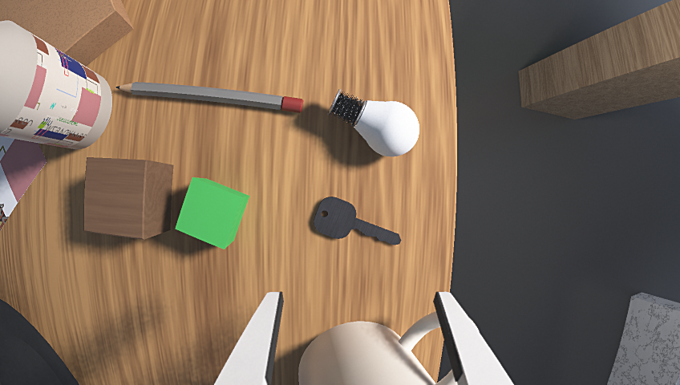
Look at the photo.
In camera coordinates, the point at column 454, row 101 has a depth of 8.0 inches.
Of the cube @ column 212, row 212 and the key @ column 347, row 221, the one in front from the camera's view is the cube.
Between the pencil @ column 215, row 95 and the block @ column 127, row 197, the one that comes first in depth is the block.
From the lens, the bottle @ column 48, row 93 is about 4.1 inches away.
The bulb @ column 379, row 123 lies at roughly 6.6 inches from the camera.
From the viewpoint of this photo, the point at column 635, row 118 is 53.7 inches away.
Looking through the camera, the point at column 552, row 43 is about 49.1 inches away.
